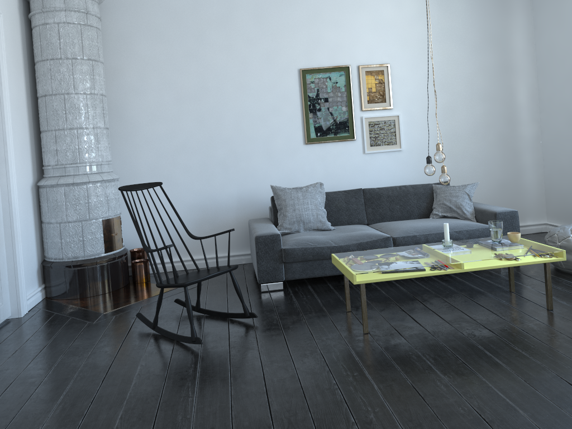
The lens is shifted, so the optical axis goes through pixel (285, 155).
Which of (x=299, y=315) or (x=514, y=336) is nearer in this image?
(x=514, y=336)

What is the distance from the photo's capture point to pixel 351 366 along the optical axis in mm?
2623

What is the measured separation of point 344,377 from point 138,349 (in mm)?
1356

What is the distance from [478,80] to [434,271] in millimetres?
3205

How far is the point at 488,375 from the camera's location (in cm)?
242

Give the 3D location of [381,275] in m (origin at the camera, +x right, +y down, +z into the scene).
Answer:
(0.59, 0.74, 3.05)

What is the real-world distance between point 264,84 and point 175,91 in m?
0.93

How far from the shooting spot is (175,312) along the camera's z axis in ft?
12.3

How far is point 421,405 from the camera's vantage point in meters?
2.19

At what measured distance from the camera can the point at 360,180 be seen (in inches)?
212

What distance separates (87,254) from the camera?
4.39 meters

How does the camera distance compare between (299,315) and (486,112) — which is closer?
(299,315)

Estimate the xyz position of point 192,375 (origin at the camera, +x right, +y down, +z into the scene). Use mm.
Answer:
(-506, 1189, 2662)

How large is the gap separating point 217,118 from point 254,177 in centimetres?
74

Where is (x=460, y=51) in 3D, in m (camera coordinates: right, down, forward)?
(1.96, -1.17, 5.53)

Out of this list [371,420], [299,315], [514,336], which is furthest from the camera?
[299,315]

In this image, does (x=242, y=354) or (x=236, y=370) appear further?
(x=242, y=354)

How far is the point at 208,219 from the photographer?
17.0 ft

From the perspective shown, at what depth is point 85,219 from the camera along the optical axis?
439 cm

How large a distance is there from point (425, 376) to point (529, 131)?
160 inches

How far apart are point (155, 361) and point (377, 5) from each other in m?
4.21

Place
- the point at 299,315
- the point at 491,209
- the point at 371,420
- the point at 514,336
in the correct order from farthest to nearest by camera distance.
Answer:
1. the point at 491,209
2. the point at 299,315
3. the point at 514,336
4. the point at 371,420

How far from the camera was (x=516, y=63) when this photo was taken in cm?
562
